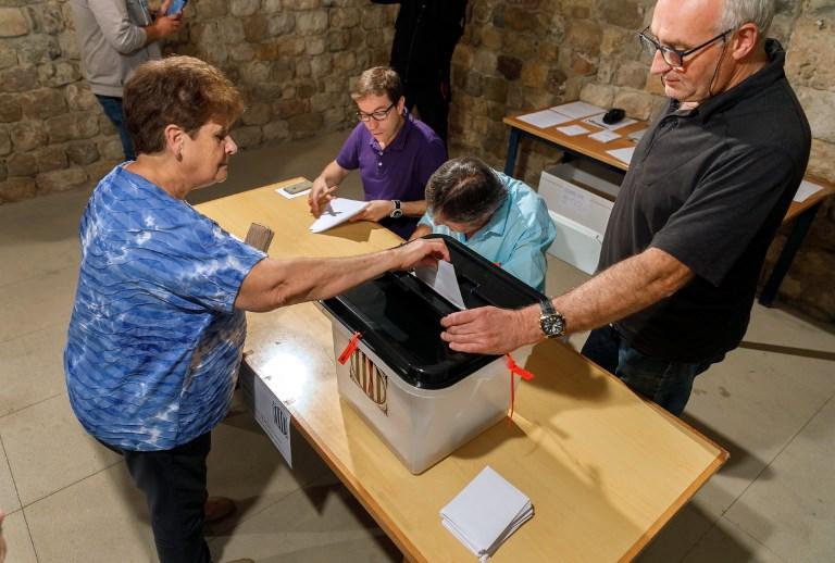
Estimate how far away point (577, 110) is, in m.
3.58
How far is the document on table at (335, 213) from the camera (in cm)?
213.9
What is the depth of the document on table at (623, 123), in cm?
339.5
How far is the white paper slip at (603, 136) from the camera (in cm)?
317.6
